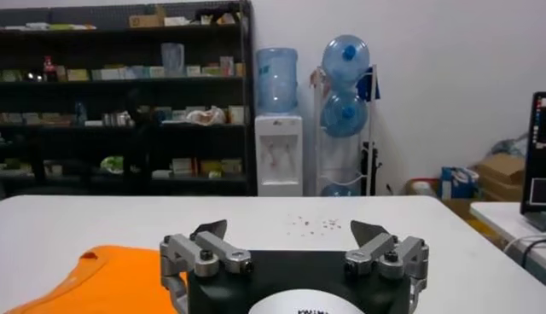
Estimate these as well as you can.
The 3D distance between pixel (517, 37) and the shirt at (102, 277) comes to 2.6 meters.
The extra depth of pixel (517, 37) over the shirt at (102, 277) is 1.4 meters.
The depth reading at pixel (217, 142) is 2.1 meters.
